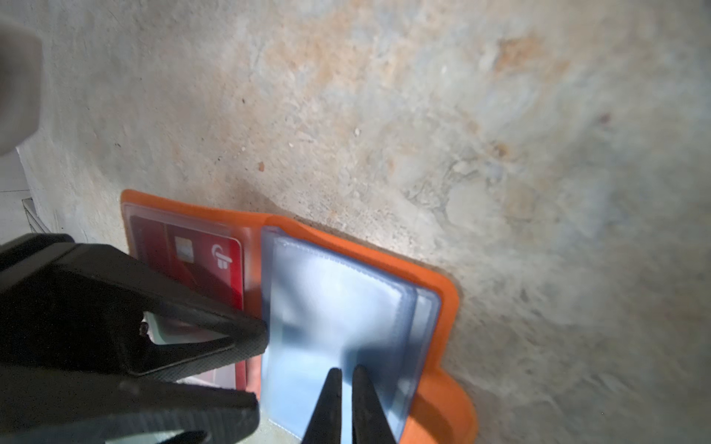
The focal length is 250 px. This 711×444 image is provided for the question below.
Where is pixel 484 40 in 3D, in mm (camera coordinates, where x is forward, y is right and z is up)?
(57, 32, 43)

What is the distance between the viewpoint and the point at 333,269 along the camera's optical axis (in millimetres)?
90

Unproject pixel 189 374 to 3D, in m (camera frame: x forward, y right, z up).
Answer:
(0.112, -0.069, -0.057)

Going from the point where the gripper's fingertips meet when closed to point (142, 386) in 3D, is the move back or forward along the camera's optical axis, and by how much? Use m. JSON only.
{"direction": "back", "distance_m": 0.025}

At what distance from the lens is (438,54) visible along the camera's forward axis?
62mm

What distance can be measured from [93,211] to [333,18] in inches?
11.53

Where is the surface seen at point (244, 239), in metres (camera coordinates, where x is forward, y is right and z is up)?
(0.103, -0.041, 0.000)

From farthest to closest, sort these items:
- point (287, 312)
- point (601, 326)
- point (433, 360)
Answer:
point (287, 312), point (433, 360), point (601, 326)

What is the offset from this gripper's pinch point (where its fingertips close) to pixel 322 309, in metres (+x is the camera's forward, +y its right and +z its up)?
(0.002, -0.007, 0.025)

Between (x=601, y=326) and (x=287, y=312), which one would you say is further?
(x=287, y=312)

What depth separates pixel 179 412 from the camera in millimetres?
71

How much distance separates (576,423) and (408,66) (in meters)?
0.099

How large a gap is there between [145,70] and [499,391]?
208 millimetres

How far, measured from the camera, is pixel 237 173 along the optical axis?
4.51 inches

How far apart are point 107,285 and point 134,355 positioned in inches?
1.48

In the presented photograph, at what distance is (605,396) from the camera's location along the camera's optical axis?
0.200 feet

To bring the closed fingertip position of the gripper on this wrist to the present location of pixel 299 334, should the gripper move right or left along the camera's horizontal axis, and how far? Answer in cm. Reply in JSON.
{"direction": "left", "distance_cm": 1.7}

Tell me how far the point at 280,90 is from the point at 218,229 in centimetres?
5.6

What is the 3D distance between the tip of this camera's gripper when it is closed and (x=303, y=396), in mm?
30

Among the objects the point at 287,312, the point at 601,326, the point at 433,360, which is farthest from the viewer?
the point at 287,312

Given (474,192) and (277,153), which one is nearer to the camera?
(474,192)

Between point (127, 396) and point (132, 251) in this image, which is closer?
point (127, 396)

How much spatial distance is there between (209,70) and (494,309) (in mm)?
138

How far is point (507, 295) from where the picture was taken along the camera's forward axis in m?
0.067

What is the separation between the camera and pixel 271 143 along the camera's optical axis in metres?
0.099

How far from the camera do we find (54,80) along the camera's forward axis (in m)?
0.207

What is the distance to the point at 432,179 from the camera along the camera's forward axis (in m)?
0.070
